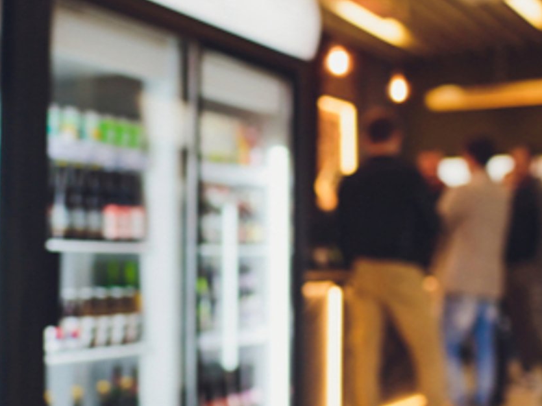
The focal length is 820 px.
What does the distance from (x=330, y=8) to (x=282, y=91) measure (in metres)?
3.38

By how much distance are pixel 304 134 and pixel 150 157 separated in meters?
0.68

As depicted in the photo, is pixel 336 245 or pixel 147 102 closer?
pixel 147 102

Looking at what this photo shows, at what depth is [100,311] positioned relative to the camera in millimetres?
2945

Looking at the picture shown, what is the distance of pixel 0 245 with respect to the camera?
194 cm

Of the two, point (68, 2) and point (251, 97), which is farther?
point (251, 97)

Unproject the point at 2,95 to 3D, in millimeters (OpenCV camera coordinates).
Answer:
(-655, -263, 1970)

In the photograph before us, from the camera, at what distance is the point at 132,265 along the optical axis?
319cm

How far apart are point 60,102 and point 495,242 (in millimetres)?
2886

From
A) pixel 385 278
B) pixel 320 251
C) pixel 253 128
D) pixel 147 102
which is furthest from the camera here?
pixel 320 251

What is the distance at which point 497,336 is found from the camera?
5655mm

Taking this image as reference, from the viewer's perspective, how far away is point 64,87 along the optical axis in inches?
109

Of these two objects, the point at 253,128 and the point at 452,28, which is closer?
the point at 253,128

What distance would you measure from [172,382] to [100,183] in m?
0.81

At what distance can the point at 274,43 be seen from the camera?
9.64 feet

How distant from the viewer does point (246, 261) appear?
3629mm

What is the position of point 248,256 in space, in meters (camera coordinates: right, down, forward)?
(-0.09, 0.23, 3.48)

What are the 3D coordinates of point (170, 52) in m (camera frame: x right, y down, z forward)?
(-0.33, -0.49, 2.68)

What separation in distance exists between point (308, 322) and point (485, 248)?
1.14 m

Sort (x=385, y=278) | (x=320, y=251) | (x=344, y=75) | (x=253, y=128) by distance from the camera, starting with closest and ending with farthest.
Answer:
1. (x=253, y=128)
2. (x=385, y=278)
3. (x=320, y=251)
4. (x=344, y=75)

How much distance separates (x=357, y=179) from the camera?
411 centimetres

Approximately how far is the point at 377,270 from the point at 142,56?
1915mm

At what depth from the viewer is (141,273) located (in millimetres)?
2873
